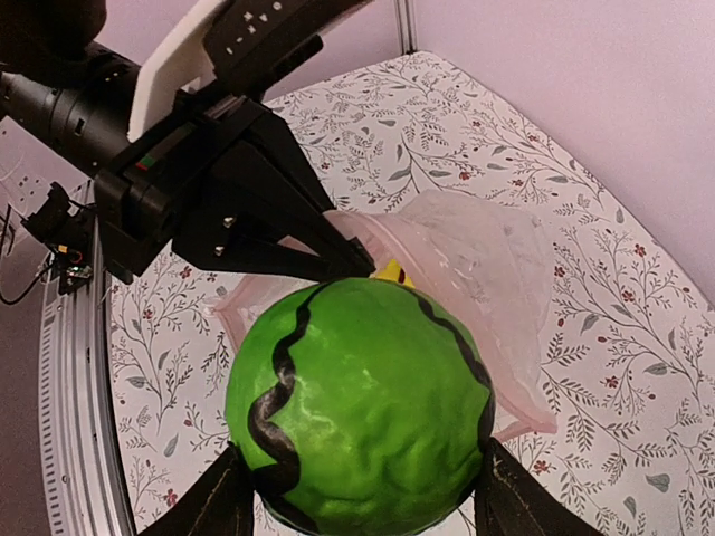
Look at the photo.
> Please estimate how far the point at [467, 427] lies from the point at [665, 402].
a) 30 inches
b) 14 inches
b
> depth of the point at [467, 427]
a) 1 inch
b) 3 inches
b
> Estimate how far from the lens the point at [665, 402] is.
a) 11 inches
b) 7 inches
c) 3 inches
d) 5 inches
a
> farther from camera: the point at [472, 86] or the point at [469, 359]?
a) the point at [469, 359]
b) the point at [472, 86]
b
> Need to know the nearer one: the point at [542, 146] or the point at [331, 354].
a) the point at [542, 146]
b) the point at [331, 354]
b
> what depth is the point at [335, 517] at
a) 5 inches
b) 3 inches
b
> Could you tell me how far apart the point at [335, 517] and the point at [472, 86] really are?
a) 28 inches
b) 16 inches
a
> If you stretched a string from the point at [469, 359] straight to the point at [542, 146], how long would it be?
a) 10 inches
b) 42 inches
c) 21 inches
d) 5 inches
c
